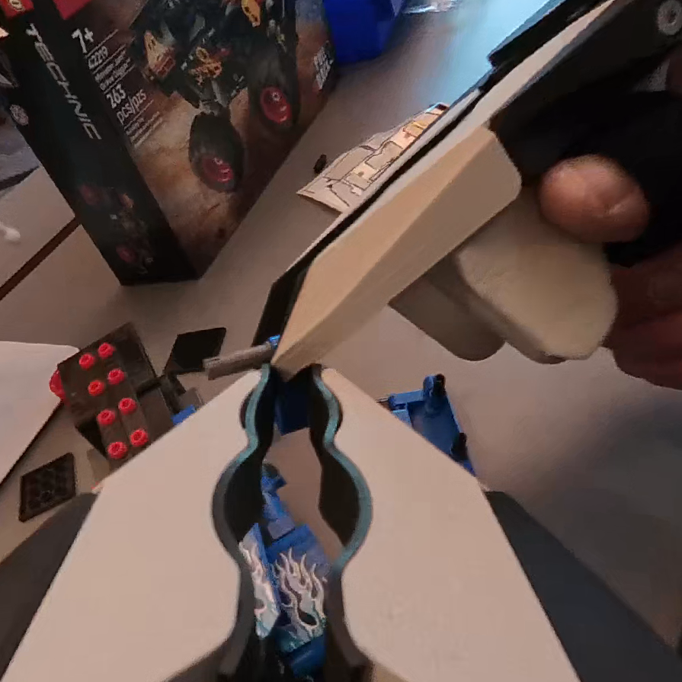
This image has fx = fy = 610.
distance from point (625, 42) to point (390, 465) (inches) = 3.6
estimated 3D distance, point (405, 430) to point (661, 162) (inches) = 2.9
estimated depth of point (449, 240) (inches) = 5.3
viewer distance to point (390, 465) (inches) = 3.9
